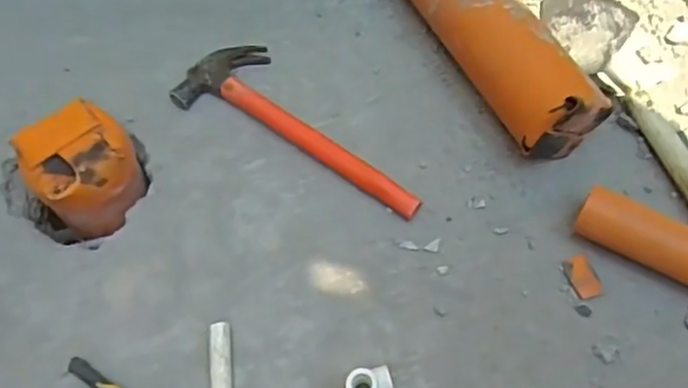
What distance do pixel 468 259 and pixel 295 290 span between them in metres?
0.187

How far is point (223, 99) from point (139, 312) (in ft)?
0.860

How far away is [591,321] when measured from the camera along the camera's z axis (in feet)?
2.178

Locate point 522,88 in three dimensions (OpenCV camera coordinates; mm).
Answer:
(193, -112, 693)

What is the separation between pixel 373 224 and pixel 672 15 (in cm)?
47.9

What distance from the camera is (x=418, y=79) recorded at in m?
0.809

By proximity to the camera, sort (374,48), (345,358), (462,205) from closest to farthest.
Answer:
(345,358)
(462,205)
(374,48)

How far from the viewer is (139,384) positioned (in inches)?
26.90

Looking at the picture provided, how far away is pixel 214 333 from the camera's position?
26.85 inches

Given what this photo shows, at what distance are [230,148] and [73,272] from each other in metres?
0.210

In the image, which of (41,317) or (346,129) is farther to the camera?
(346,129)

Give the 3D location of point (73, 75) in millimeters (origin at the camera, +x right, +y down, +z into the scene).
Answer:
(-326, -146, 855)

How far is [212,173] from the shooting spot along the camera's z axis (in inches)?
30.97

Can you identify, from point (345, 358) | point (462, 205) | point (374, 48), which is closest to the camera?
point (345, 358)

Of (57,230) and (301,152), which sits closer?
(301,152)

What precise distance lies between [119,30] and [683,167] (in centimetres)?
70.3

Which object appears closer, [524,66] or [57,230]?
[524,66]

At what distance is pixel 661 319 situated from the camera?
2.136 feet

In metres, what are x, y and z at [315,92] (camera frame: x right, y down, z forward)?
(-0.032, -0.125, 0.826)

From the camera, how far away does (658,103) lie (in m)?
0.760

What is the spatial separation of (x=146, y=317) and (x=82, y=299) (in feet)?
0.227

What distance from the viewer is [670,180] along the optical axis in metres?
0.709

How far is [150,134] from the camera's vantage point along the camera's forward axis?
0.809 meters
